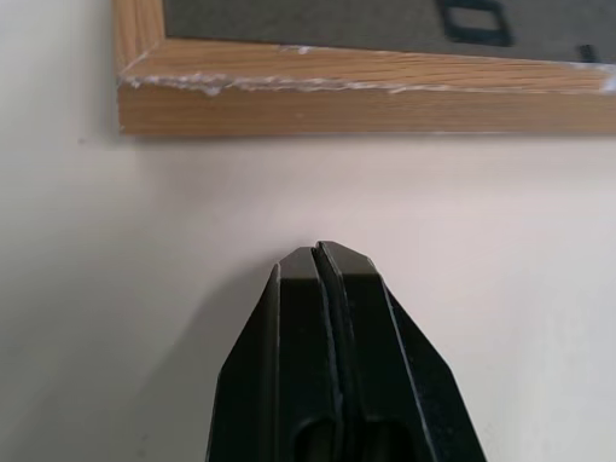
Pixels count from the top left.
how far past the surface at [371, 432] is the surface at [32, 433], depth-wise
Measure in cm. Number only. 3.1
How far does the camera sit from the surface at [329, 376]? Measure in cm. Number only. 6.2
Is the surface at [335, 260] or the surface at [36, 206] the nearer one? surface at [335, 260]
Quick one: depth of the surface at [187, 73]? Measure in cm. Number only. 9.3
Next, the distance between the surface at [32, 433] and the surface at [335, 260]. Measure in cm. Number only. 6.7
